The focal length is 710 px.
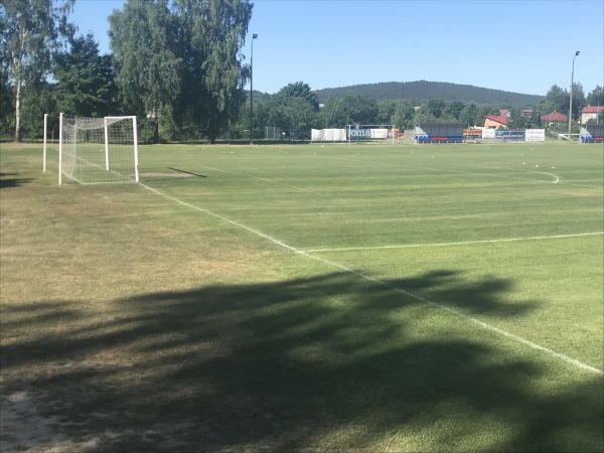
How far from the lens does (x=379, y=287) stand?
32.2 ft

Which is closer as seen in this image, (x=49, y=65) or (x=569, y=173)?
(x=569, y=173)

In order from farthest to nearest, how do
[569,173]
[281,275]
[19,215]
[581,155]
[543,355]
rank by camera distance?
[581,155], [569,173], [19,215], [281,275], [543,355]

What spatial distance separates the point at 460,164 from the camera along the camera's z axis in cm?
3969

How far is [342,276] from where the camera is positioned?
34.6ft

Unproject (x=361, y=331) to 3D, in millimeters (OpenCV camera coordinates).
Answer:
(649, 1140, 7656)

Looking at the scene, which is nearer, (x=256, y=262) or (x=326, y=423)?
(x=326, y=423)

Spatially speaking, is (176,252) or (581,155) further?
(581,155)

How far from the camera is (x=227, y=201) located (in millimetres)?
20359

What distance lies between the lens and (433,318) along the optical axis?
27.0ft

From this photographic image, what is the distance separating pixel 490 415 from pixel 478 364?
1.24 metres

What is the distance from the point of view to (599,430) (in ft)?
17.1

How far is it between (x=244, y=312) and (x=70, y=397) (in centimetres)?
299

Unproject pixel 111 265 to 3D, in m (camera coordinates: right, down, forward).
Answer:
(-2.99, 0.61, 11.07)

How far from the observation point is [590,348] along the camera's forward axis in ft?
23.8

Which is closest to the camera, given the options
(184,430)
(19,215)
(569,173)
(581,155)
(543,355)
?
(184,430)

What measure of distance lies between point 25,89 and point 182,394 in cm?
6629

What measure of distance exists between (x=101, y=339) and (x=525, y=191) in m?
19.7

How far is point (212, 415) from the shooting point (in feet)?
17.4

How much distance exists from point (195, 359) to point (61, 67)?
2797 inches

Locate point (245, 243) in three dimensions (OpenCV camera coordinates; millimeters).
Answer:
(-1077, 315, 13383)

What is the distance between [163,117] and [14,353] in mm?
68137

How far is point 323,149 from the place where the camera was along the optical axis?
64.6m
